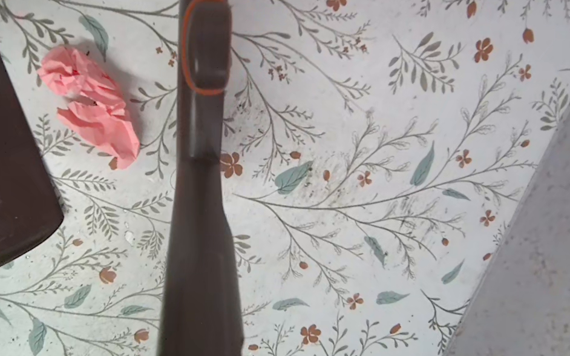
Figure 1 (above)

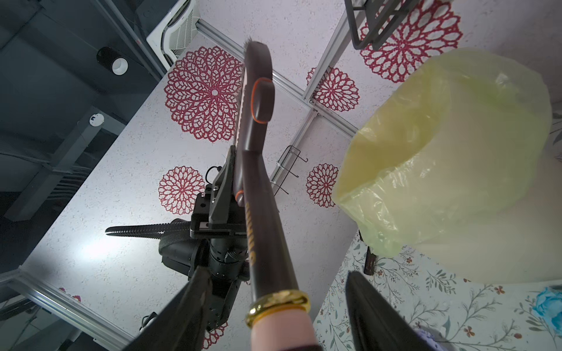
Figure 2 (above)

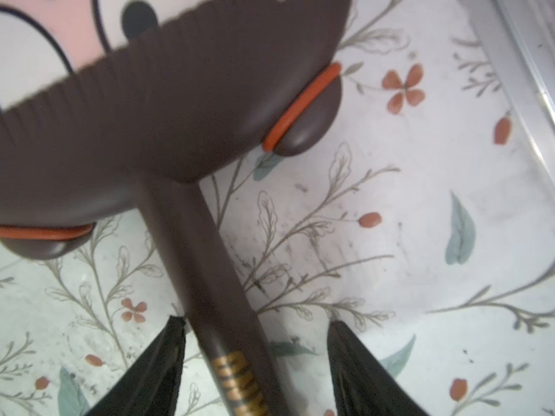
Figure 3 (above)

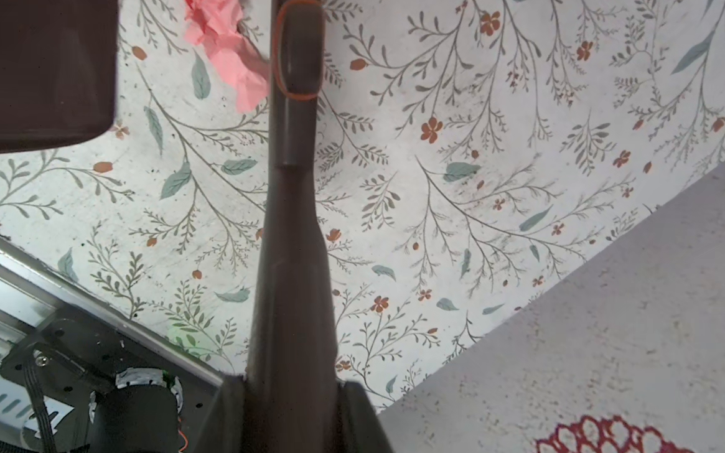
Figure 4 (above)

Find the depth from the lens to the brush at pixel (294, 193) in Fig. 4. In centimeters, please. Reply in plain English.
It's roughly 11.8 cm from the lens.
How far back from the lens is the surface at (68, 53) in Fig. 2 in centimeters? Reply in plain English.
It's 207.6 cm away.
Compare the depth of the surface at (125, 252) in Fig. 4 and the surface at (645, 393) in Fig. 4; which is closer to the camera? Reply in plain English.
Closer: the surface at (125, 252) in Fig. 4
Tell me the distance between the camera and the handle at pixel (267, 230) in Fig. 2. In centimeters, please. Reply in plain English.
It's roughly 10.4 cm from the lens.
